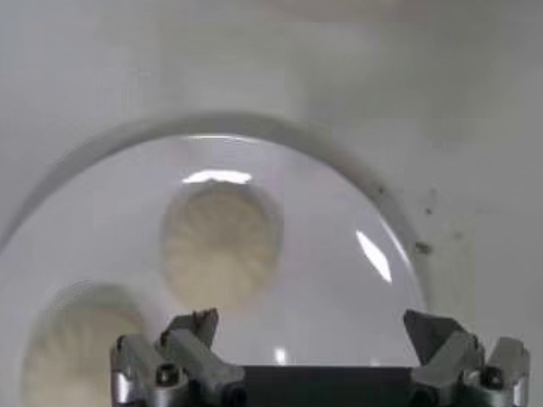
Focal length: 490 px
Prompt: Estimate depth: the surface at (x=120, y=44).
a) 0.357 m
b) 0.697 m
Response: a)

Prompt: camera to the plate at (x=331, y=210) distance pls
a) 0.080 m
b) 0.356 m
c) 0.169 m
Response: b)

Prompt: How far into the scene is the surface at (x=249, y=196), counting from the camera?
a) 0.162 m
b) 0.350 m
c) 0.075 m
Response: b)

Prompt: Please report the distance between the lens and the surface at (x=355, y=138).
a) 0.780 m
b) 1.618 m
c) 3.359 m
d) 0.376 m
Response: d)

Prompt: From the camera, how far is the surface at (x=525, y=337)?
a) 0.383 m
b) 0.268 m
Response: a)

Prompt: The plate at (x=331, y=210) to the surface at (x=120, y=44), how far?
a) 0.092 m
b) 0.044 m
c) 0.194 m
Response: c)

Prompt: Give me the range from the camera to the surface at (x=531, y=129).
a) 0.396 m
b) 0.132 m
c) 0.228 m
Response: a)

